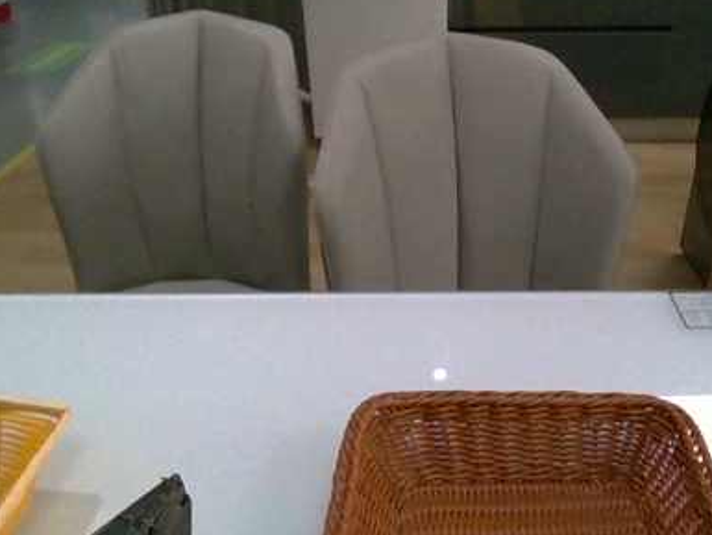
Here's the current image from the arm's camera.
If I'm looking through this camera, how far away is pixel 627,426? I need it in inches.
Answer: about 20.4 inches
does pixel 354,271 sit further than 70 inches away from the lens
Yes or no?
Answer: no
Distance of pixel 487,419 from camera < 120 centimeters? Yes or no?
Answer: yes
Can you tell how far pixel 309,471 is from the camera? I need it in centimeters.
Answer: about 56.6 centimeters
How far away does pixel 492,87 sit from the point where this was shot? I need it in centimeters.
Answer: about 104.5 centimeters
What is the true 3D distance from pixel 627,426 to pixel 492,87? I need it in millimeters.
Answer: about 642 millimeters
